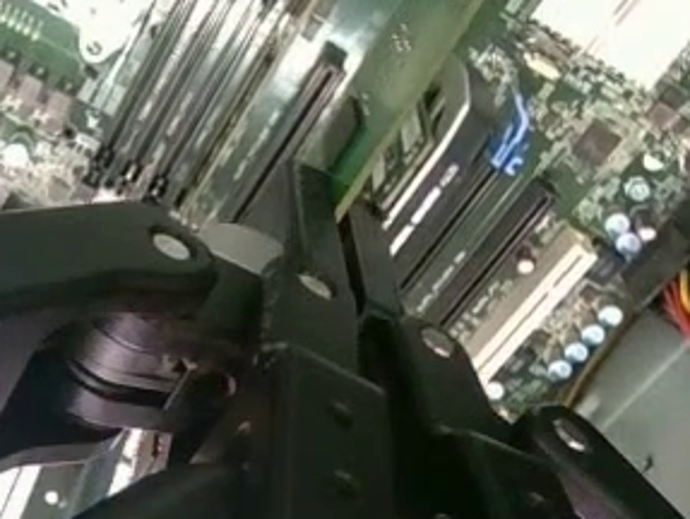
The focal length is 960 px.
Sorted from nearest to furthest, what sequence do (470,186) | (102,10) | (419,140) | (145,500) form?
(145,500) → (419,140) → (102,10) → (470,186)

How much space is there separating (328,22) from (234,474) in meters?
0.227

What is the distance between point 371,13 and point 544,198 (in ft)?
0.270

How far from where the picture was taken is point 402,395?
12.1cm

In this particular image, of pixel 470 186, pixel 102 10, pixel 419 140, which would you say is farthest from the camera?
pixel 470 186

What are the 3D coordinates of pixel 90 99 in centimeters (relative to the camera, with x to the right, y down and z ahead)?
(-8.4, -5.3, 30.9)

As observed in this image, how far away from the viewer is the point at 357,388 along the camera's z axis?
103mm

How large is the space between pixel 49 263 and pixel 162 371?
0.076 ft

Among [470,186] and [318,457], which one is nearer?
[318,457]

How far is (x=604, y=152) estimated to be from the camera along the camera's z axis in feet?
1.041

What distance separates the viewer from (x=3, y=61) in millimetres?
297

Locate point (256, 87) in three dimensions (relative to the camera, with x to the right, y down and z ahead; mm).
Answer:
(-29, -55, 306)

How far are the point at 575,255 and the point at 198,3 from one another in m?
0.146

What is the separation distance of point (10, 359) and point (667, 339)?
0.899ft

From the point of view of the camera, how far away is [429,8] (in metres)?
0.294

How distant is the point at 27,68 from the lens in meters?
0.304

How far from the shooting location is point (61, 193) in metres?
0.326

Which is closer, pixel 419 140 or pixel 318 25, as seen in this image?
pixel 419 140

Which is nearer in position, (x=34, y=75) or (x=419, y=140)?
(x=419, y=140)

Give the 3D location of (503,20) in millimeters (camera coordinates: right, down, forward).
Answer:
(48, -73, 296)

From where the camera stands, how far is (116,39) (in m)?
0.298

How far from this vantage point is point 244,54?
30.0cm

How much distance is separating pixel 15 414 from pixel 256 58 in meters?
0.214
